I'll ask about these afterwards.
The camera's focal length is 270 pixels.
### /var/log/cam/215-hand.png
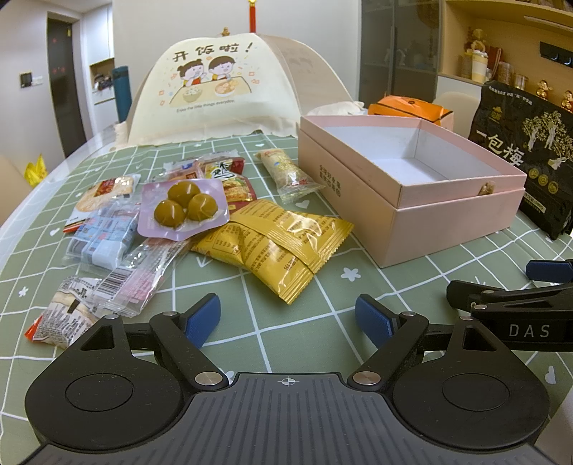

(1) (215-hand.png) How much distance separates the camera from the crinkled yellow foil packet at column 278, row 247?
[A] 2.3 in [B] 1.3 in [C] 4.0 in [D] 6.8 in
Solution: [D] 6.8 in
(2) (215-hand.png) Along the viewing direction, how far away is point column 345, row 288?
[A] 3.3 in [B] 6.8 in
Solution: [B] 6.8 in
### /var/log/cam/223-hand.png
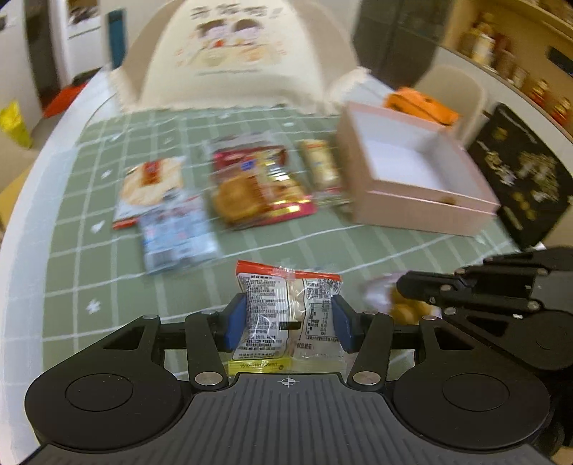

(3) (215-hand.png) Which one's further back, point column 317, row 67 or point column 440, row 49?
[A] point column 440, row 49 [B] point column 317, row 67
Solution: [A] point column 440, row 49
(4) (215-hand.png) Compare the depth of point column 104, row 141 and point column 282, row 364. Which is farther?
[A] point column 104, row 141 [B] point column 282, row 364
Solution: [A] point column 104, row 141
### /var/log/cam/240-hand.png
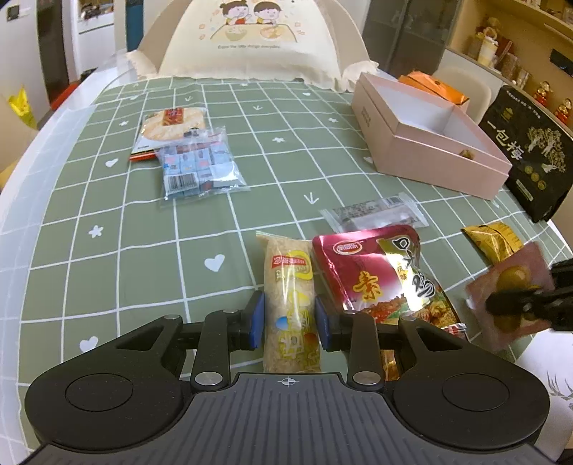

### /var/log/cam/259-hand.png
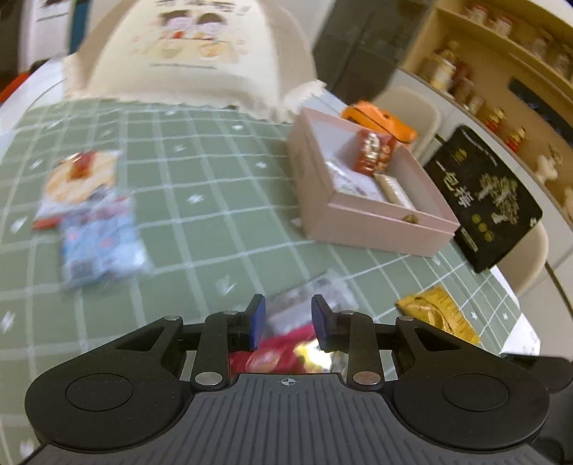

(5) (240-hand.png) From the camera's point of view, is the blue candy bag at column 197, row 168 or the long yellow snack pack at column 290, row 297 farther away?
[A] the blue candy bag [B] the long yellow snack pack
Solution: [A] the blue candy bag
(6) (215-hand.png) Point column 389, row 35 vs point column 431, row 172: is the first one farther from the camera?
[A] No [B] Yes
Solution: [B] Yes
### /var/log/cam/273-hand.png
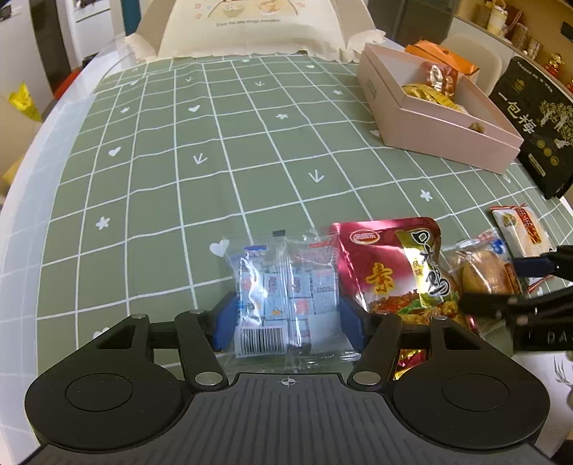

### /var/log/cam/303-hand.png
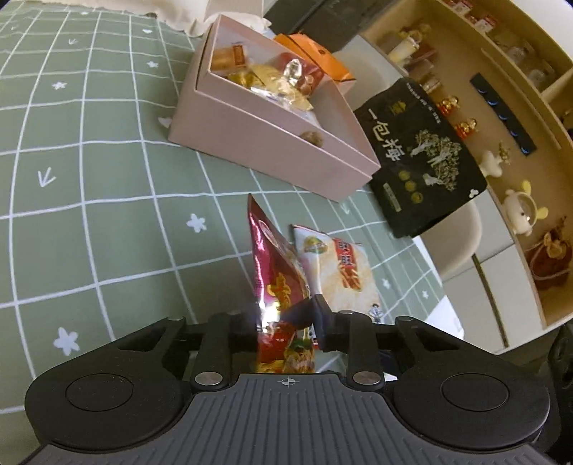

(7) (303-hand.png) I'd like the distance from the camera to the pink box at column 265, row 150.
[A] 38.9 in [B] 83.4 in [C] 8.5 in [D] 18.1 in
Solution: [C] 8.5 in
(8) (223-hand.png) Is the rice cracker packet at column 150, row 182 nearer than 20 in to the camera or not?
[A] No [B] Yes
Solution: [B] Yes
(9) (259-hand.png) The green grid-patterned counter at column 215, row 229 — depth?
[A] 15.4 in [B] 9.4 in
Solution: [B] 9.4 in
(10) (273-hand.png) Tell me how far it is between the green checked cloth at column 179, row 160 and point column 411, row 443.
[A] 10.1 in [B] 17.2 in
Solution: [A] 10.1 in
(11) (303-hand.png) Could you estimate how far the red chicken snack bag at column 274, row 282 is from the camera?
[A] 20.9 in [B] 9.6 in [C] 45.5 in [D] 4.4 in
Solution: [D] 4.4 in
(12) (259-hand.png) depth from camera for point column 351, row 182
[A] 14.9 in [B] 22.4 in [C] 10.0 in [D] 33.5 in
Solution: [A] 14.9 in
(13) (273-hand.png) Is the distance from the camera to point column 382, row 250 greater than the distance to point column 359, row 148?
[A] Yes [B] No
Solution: [B] No
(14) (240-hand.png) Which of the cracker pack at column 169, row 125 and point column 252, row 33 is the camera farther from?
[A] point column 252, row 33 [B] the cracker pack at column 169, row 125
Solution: [A] point column 252, row 33
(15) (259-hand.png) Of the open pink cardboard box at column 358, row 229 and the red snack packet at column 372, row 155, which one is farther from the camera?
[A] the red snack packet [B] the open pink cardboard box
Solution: [A] the red snack packet
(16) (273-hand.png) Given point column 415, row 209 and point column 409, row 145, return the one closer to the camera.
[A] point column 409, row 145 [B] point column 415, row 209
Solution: [B] point column 415, row 209
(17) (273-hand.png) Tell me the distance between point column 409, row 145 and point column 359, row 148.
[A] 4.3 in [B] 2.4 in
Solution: [B] 2.4 in
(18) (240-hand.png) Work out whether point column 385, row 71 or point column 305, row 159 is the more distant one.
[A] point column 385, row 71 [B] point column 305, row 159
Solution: [A] point column 385, row 71
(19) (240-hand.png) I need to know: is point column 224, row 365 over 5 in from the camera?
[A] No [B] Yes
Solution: [A] No
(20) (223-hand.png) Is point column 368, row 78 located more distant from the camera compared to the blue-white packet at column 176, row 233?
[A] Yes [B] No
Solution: [A] Yes
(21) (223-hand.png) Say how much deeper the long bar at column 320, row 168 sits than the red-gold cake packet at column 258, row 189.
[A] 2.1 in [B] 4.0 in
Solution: [A] 2.1 in
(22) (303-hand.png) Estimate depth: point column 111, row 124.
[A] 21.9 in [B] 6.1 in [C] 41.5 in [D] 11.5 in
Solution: [B] 6.1 in
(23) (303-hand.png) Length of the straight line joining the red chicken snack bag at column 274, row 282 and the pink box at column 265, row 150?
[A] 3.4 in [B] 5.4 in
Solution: [B] 5.4 in
